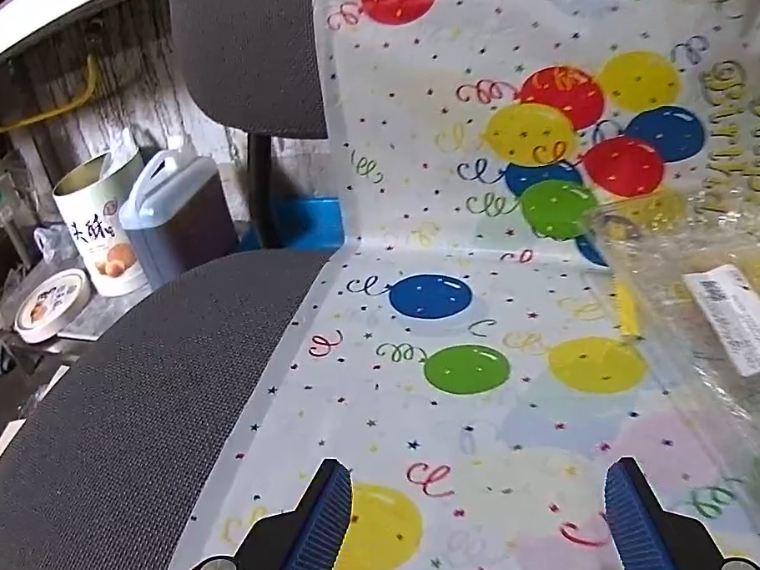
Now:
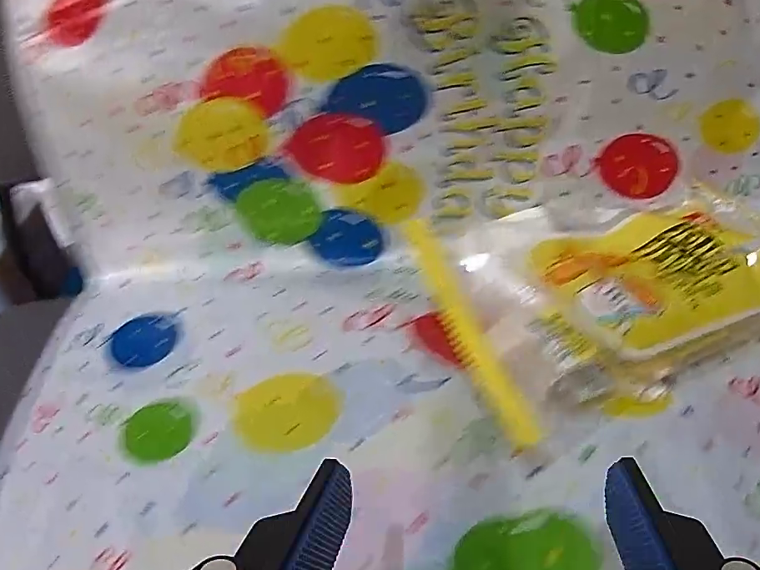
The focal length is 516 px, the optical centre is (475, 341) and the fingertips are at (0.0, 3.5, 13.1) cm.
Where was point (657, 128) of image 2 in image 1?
out of view
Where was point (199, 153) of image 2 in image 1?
[503, 146]
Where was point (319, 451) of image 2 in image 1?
[630, 397]
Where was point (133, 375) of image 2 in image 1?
[425, 322]
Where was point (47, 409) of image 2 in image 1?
[322, 341]
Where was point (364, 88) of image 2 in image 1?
[659, 123]
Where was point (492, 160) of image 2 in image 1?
[734, 198]
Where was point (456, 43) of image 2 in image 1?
[729, 102]
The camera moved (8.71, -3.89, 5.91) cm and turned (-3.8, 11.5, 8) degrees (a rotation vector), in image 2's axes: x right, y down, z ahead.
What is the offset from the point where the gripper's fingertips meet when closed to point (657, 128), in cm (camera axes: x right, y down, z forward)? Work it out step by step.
Same point in image 1: out of view, so can't triangulate
Estimated depth: about 26.7 cm
Right of the camera: about 10.6 cm
Down from the camera: about -12.3 cm
From the fingertips = (right, down, depth) - fingertips = (10.6, -12.3, 26.7) - (0.0, 3.5, 13.1) = (10.6, -15.8, 13.6) cm
Between the fingers? no
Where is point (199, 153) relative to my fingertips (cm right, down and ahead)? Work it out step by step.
Same point in image 1: (503, 146)
Lens distortion: too large to triangulate
Estimated depth: about 23.6 cm
Right of the camera: about -14.8 cm
Down from the camera: about -10.1 cm
From the fingertips = (right, down, depth) - fingertips = (-14.8, -10.1, 23.6) - (0.0, 3.5, 13.1) = (-14.8, -13.6, 10.5) cm
Between the fingers? no
